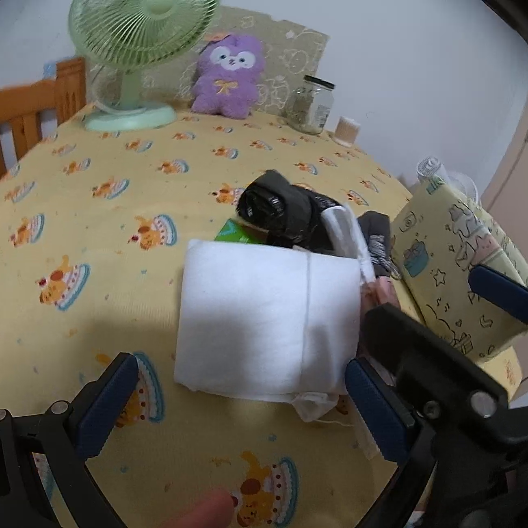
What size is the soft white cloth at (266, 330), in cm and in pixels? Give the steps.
Physical size ≈ 6.9 cm
Endpoints: (256, 399), (279, 248)
Apparent size = √((279 − 256)² + (399 − 248)²) = 153 px
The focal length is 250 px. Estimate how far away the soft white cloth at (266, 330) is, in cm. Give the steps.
Depth = focal length × physical size ÷ apparent size = 250 × 6.9 ÷ 153 = 11.3 cm
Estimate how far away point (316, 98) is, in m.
0.413
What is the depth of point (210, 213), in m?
0.203
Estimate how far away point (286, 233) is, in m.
0.142
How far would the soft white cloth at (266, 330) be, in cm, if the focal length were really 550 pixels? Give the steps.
Depth = focal length × physical size ÷ apparent size = 550 × 6.9 ÷ 153 = 24.8 cm
